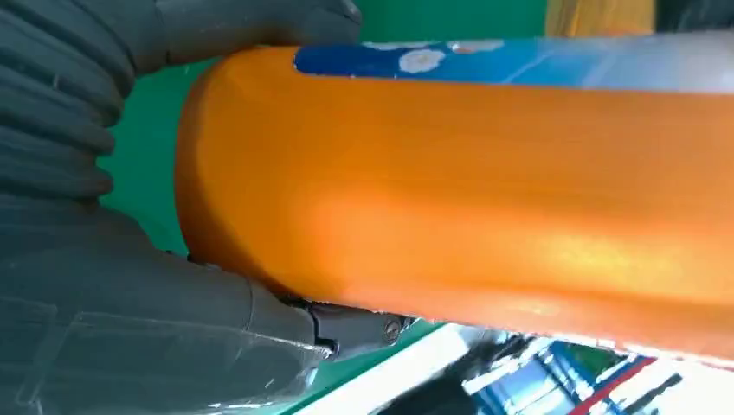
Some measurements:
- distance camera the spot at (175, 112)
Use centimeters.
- 27.3 cm
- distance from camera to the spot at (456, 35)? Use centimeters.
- 32.7 cm
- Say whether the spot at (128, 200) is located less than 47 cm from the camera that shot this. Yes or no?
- yes
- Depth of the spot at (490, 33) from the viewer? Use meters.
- 0.340 m
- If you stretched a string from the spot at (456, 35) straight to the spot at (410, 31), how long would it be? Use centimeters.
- 4.8 cm
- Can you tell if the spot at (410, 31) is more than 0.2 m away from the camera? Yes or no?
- yes
